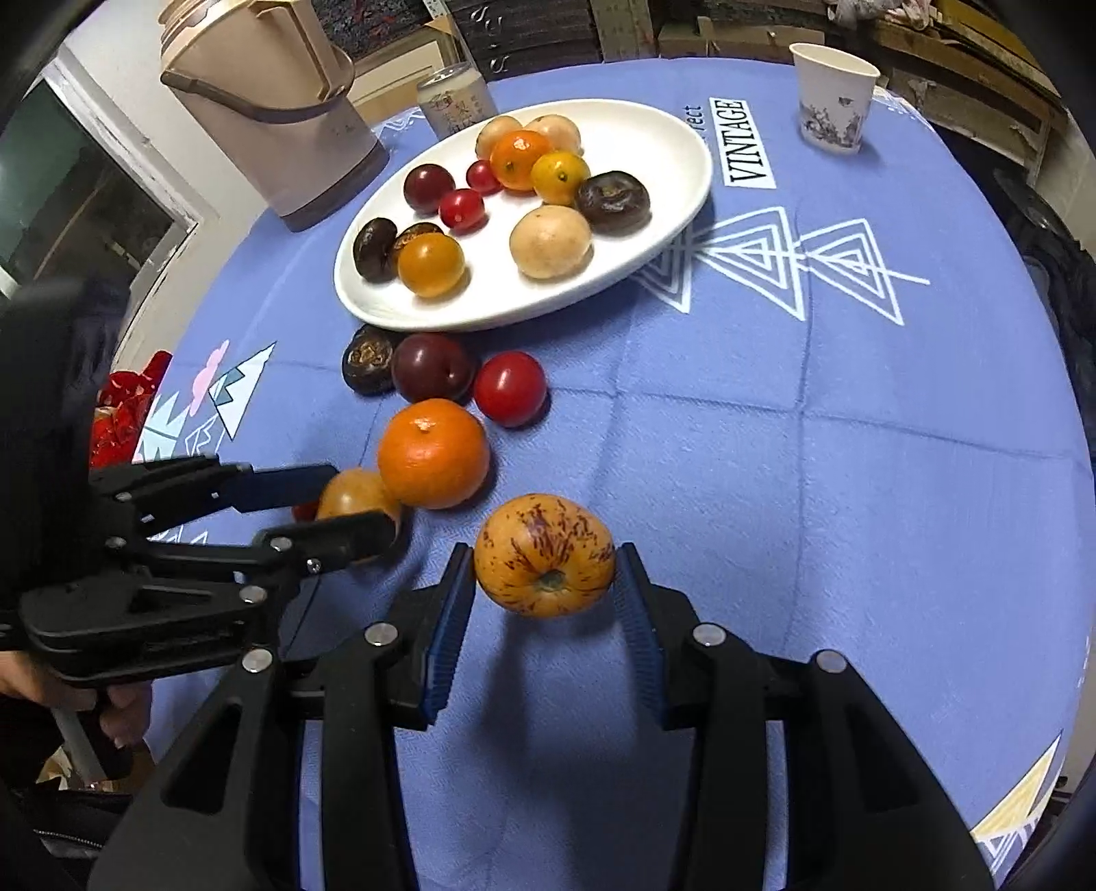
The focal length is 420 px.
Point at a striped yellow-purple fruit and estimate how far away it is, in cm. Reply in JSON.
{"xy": [545, 556], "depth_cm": 10.6}
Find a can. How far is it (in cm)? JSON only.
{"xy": [456, 96], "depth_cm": 26.7}
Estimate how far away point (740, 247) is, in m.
0.198
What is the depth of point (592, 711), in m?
0.139
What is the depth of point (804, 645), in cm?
12.3
